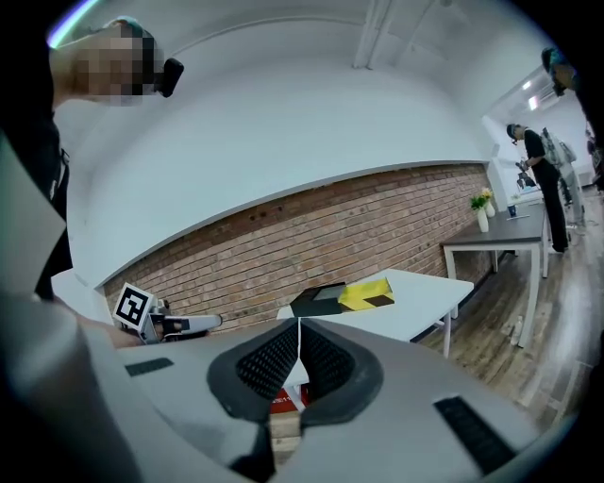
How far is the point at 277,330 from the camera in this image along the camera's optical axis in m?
0.085

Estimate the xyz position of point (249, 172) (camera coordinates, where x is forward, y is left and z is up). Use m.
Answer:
(0.765, 0.316, 0.435)

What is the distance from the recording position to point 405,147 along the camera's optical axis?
2.705 feet

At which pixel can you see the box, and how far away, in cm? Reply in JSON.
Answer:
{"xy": [344, 296], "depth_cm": 70.8}

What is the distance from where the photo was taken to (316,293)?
73.6 cm

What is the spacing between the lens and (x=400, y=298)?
1.605 ft

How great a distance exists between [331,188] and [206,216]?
2.679 ft

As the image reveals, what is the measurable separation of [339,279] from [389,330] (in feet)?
1.765

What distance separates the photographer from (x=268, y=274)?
2.872 feet

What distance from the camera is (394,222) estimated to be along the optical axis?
920 mm

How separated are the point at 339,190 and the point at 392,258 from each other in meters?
0.605

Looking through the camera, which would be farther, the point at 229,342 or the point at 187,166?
the point at 187,166

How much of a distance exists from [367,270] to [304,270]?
422 millimetres

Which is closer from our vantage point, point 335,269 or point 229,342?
point 229,342

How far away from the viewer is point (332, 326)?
8.9cm

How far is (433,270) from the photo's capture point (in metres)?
0.907

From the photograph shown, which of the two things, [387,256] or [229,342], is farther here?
[387,256]

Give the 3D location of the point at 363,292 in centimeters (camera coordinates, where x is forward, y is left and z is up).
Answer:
(67.8, -31.1, -24.3)
